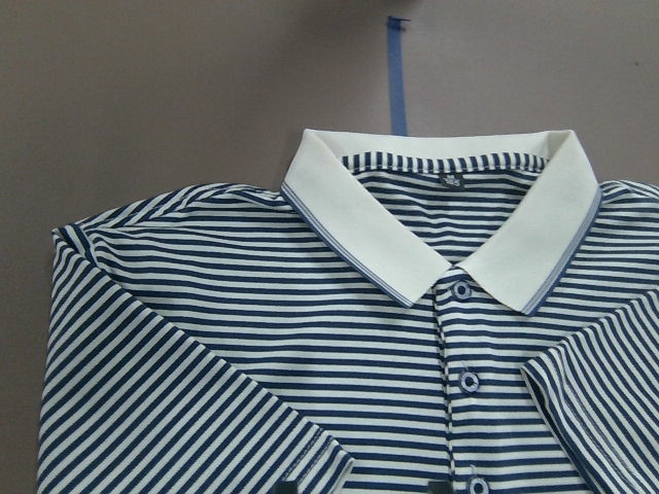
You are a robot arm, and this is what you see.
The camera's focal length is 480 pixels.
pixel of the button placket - [470, 381]
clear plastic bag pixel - Not in view.
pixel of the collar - [359, 225]
